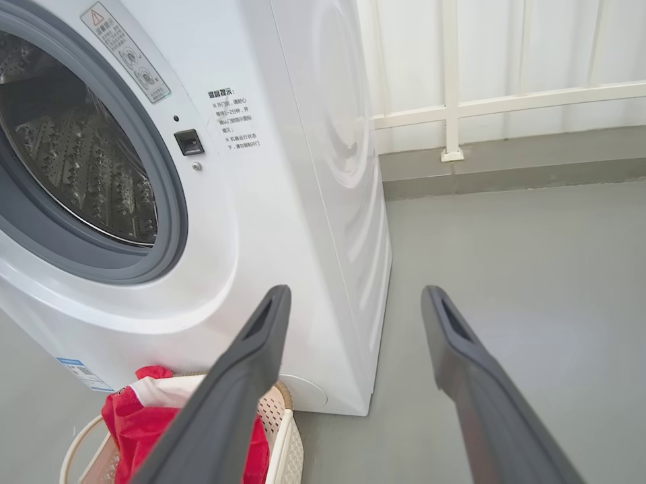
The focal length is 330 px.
[request] Need depth of the cream basket at [282, 437] from the camera. In mm, please.
[reply] 387
[request] Which has more distance from the camera: the white washing machine at [291, 201] or the spot at pixel [102, 290]?
[reply] spot at pixel [102, 290]
[request] What's the z-distance of the spot at pixel [374, 76] from the camera (mm)?
[reply] 1086
[request] More than 540mm between the camera and the spot at pixel [628, 122]? (yes/no)
[reply] yes
[request] Tell me the distance from the viewpoint to the spot at pixel [554, 163]. In mm, please.
[reply] 969
[request] How far into the scene is the spot at pixel [83, 199], counting from the camera (mm)?
[reply] 547
